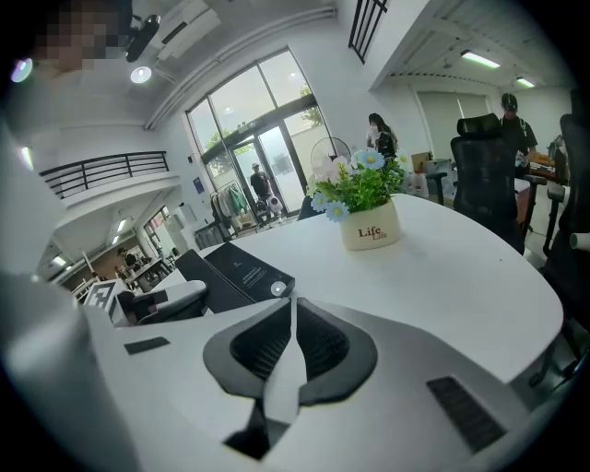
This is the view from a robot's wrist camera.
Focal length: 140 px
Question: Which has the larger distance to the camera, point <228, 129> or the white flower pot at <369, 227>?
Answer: Point <228, 129>, it's more distant.

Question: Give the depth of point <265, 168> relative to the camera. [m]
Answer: Approximately 3.371 metres.

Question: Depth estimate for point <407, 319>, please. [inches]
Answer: 4.3 inches or so.

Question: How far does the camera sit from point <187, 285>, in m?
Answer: Somewhere near 0.172 metres.

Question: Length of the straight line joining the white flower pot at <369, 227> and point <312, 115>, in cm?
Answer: I get 366.6 centimetres.

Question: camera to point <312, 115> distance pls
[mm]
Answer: Roughly 2690 millimetres.

